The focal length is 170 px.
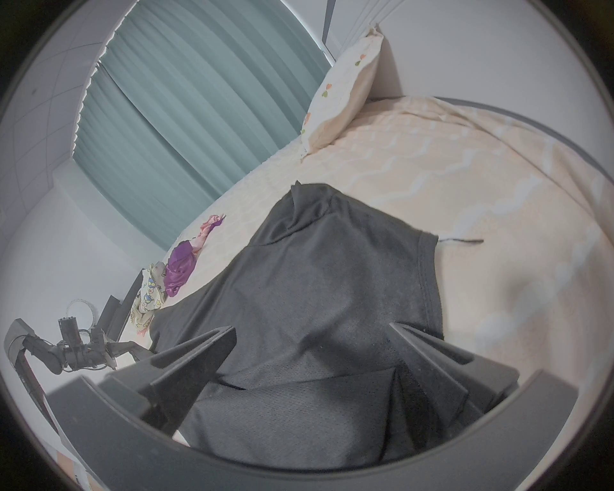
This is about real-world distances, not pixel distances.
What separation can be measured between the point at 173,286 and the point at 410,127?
71.1 cm

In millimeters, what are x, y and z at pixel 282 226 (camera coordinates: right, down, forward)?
(-35, -28, 237)

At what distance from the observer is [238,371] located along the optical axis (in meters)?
0.124

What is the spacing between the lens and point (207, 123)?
1.100 meters

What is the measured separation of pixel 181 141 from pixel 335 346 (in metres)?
1.941

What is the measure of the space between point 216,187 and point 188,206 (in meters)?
0.475

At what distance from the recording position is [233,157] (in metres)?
1.342

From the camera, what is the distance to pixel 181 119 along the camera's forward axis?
103.5 centimetres

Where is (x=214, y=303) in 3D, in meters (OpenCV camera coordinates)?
(-0.140, 0.087, 0.224)

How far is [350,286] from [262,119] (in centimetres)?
151.9

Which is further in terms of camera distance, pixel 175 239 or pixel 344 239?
pixel 175 239

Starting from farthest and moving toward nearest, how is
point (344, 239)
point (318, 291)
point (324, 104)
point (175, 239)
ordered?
point (175, 239) → point (324, 104) → point (344, 239) → point (318, 291)

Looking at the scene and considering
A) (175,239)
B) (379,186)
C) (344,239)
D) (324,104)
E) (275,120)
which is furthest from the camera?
(175,239)

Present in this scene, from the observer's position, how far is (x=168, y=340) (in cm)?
24.6

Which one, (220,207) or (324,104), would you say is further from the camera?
(220,207)

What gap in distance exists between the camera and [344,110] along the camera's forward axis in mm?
351

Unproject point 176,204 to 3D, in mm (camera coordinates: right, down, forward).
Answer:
(-1538, -486, 1614)

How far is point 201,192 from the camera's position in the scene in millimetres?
1528

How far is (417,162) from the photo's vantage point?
17.9 centimetres

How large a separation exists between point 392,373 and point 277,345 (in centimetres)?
9.1

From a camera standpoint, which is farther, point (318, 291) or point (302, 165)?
point (302, 165)

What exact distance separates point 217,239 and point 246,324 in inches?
14.58

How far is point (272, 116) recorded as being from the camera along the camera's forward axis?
1117 mm
